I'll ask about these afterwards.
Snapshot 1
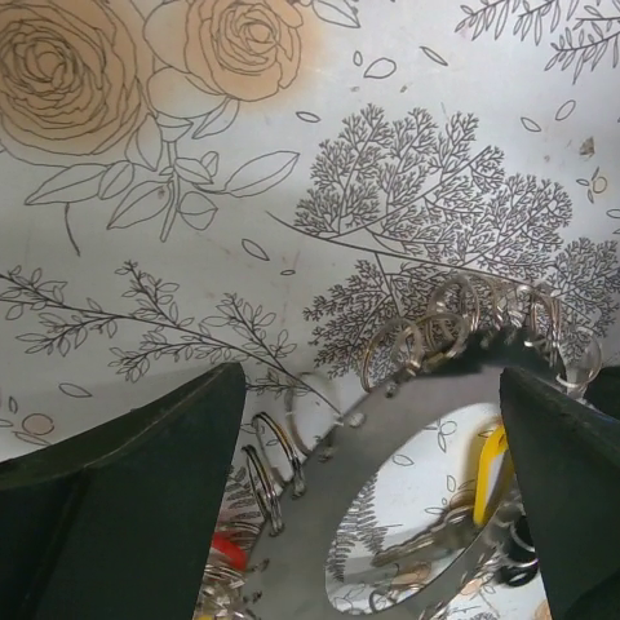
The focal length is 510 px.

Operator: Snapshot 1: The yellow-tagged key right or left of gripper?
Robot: Right.
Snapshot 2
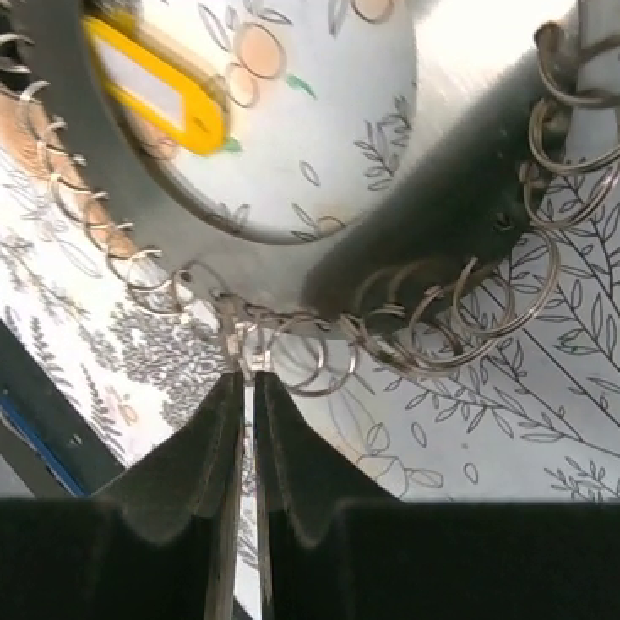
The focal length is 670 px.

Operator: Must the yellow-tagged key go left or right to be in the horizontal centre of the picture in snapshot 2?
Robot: Right.
